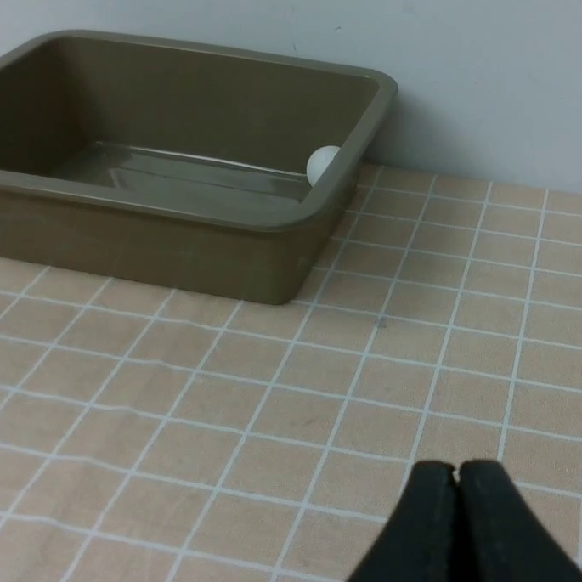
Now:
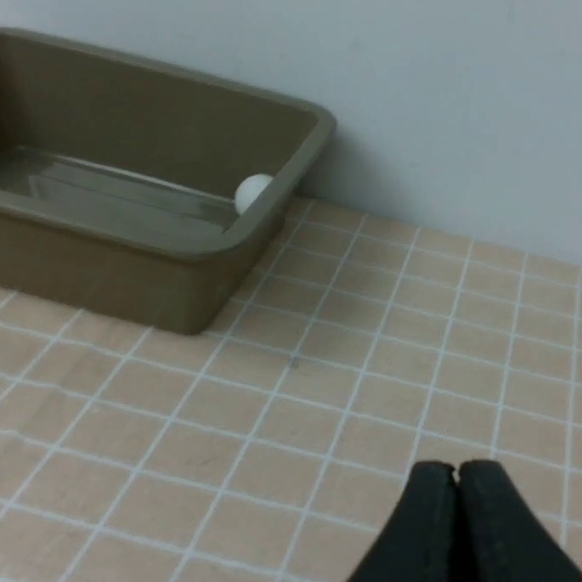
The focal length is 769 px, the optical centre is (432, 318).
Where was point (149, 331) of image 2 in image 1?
[240, 305]
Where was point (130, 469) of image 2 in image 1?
[239, 433]
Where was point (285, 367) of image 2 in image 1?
[373, 328]
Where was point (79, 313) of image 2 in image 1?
[172, 292]
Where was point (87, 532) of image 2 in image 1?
[207, 493]
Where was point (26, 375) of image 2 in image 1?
[131, 354]
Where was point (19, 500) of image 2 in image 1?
[140, 468]
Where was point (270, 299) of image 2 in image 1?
[353, 265]
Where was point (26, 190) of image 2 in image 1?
[109, 182]
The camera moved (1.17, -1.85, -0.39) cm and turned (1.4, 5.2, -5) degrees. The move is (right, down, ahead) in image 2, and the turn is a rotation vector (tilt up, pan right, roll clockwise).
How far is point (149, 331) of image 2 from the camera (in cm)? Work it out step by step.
In image 1: (240, 305)
Lens distortion: small
With the camera's turn undone = (240, 305) rotated by (-1.4, -5.2, 5) degrees = (165, 303)
Disparity in y = 303 - 331 = -28 px
Pixels from centre = 303 - 318 = -15 px
Depth = (focal length * move down - pixels from centre * move ahead) / disparity = (769 * (-1.85) - (-15) * (-0.39)) / (-28) = (-1422.65 - 5.85) / (-28) = -1428.5 / (-28) = 51.0 cm
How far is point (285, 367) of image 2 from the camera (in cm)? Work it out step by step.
In image 1: (373, 328)
Lens distortion: small
With the camera's turn undone = (373, 328) rotated by (-1.4, -5.2, 5) degrees = (301, 339)
Disparity in y = 339 - 367 = -28 px
Pixels from centre = 339 - 318 = 21 px
Depth = (focal length * move down - pixels from centre * move ahead) / disparity = (769 * (-1.85) - 21 * (-0.39)) / (-28) = (-1422.65 - (-8.19)) / (-28) = -1414.46 / (-28) = 50.5 cm
